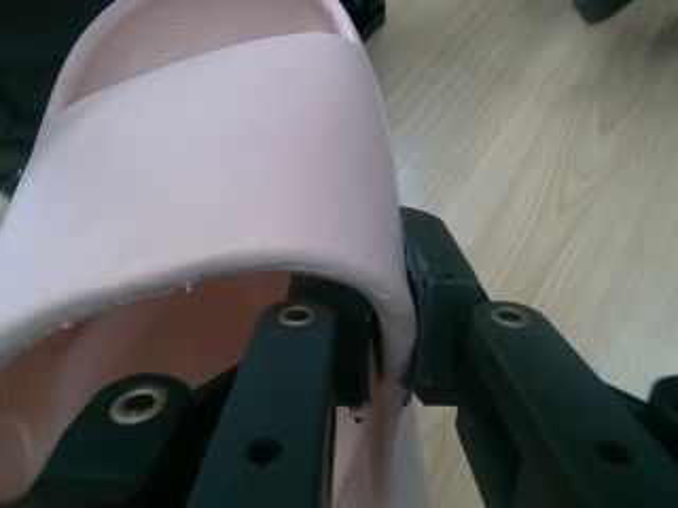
[INFO] depth of point x=393, y=331: 88 millimetres.
[INFO] sensor-to-point x=240, y=481 distance: 48 millimetres.
[INFO] 3D distance between point x=393, y=331 and point x=602, y=189: 238 millimetres.
[INFO] point x=573, y=64 camera range: 317 millimetres.
[INFO] point x=541, y=121 range from camera: 293 millimetres.
[INFO] point x=602, y=189 vs point x=58, y=70 closest: Point x=58, y=70.
